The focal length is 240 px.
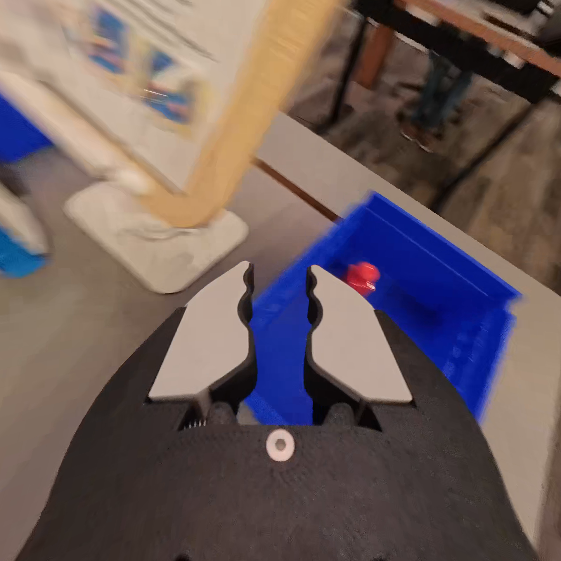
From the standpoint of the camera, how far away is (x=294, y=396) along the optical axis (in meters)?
0.284

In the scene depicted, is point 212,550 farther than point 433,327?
No

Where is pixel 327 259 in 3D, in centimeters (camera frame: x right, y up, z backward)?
(6.8, 3.0, -33.7)

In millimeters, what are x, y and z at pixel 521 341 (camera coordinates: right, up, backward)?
(376, -95, -366)

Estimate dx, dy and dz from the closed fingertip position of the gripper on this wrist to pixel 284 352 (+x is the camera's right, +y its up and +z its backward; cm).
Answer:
(0.5, -10.1, -16.0)

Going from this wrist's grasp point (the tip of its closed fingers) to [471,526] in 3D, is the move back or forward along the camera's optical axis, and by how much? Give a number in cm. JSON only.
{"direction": "back", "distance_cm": 10.5}

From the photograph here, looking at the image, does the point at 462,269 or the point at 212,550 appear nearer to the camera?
the point at 212,550

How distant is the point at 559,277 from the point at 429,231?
81.59 inches

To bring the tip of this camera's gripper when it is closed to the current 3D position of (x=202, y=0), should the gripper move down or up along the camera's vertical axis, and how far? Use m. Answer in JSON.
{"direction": "up", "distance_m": 0.159}

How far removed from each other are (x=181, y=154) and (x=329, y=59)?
314.0cm

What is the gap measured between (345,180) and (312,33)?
1.199 feet

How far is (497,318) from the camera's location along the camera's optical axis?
0.270 m

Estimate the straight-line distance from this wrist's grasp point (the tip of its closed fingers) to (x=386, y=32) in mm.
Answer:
2796

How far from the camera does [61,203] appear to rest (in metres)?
0.350

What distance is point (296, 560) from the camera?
0.037 meters

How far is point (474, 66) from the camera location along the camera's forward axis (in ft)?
3.441

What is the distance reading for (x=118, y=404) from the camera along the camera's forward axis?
61 mm

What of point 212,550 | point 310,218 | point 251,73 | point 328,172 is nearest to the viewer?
point 212,550

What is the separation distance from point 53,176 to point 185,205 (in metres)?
0.362

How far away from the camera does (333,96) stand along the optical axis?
2.091 m

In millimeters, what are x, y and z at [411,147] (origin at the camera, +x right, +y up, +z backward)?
(1074, 1088, -1932)

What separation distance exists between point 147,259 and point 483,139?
303.7 centimetres

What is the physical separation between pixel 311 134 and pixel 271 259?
13.12 inches

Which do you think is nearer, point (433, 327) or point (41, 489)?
point (41, 489)

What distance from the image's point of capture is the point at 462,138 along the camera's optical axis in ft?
6.960

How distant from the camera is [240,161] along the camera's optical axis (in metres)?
0.152

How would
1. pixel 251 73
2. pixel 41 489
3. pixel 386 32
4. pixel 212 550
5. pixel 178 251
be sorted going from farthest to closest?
1. pixel 386 32
2. pixel 178 251
3. pixel 41 489
4. pixel 251 73
5. pixel 212 550
